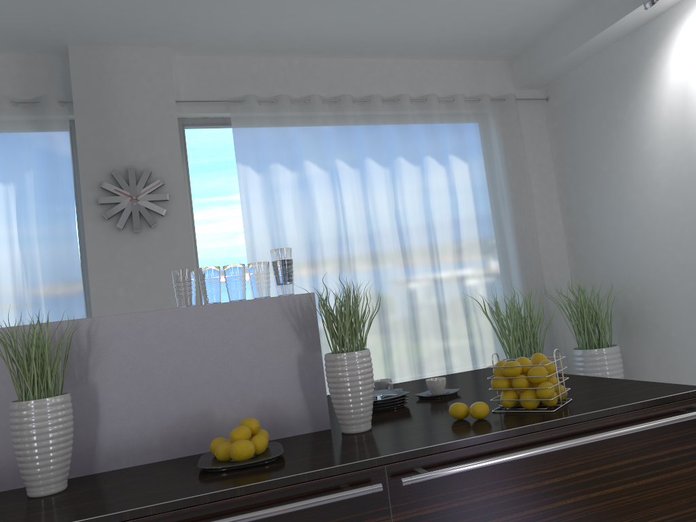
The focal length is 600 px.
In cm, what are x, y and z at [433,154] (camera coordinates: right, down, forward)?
(79, -98, 556)

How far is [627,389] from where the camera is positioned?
199 cm

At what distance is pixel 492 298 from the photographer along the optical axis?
5146 millimetres

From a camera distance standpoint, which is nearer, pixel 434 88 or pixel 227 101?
pixel 227 101

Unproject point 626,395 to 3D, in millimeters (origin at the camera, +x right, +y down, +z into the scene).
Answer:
(876, 422, 1896)

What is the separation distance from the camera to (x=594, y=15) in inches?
194

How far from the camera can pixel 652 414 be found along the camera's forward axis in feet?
5.84

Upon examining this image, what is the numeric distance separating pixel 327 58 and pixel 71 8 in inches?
84.4

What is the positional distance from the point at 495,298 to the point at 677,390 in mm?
3208

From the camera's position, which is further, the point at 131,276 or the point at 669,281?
the point at 669,281

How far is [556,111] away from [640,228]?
1.53 metres

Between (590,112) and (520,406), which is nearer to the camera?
(520,406)

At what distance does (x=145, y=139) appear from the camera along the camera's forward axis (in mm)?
4689

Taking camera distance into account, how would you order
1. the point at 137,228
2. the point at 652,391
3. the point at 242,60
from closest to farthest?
the point at 652,391 < the point at 137,228 < the point at 242,60

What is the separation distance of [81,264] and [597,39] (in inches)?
179

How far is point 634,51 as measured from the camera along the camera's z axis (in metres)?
4.95

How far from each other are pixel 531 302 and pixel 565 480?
3773mm

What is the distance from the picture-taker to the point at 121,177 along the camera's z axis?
4.55 m

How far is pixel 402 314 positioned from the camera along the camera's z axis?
5.24 meters

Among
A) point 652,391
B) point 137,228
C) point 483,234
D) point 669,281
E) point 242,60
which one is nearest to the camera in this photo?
point 652,391

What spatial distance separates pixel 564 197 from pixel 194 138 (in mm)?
3551

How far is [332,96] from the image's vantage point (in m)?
5.39

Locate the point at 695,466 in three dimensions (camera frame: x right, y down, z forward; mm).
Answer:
(1043, 617, 1808)
